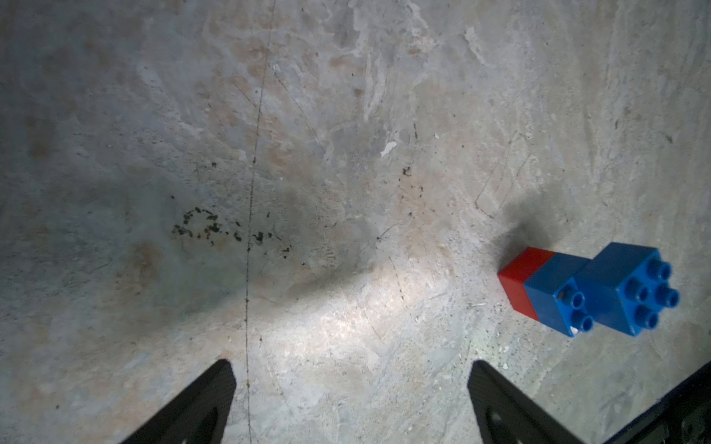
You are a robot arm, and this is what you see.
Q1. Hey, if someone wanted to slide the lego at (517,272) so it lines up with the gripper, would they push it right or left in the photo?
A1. left

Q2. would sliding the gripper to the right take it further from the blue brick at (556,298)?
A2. nope

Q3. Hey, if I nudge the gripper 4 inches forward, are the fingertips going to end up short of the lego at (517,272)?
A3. nope

